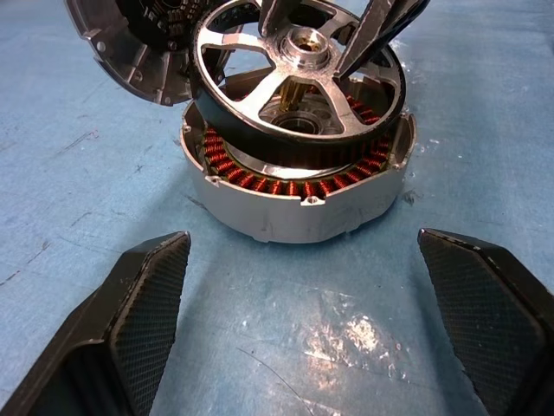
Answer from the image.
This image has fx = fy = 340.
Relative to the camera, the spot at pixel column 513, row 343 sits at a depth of 0.062 meters.
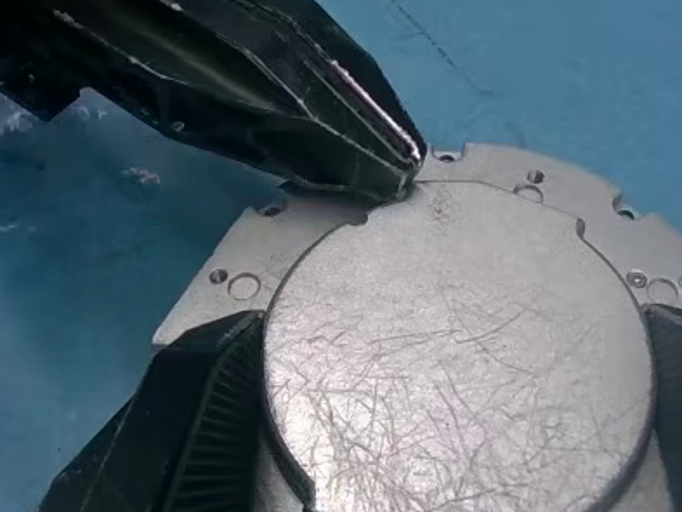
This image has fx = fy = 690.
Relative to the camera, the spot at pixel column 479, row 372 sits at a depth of 0.091 meters.
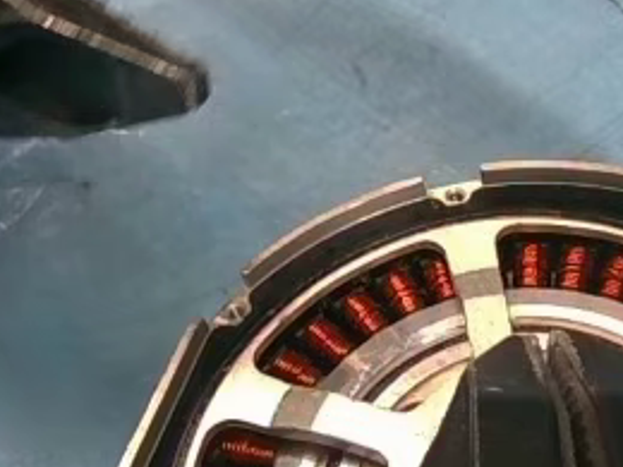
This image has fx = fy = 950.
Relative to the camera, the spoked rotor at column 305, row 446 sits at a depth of 0.114 meters.
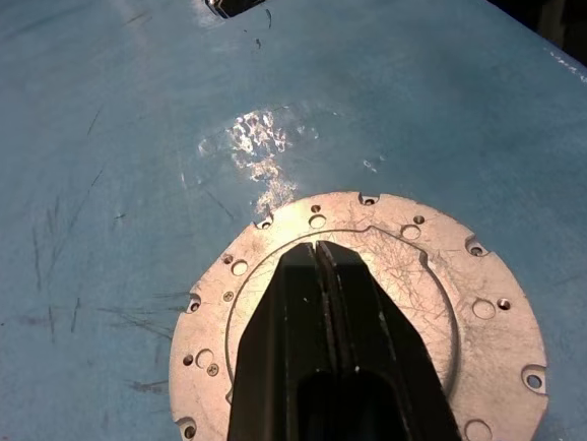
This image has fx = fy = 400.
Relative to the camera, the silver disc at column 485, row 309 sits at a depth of 0.117 meters.
